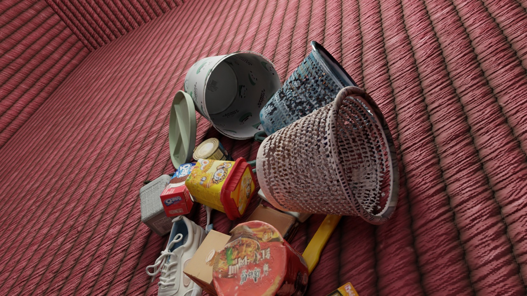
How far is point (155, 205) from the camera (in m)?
0.891
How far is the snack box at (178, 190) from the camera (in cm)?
91.2
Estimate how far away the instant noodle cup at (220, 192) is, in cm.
83.7
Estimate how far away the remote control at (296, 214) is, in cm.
79.2
